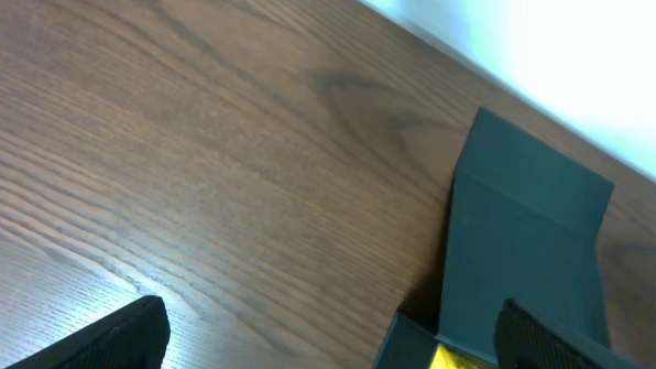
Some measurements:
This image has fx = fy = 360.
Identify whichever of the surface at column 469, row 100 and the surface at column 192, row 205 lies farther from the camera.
The farther one is the surface at column 469, row 100.
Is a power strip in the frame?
no
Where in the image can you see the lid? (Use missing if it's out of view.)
column 524, row 245
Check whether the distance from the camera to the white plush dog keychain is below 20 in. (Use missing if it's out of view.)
missing
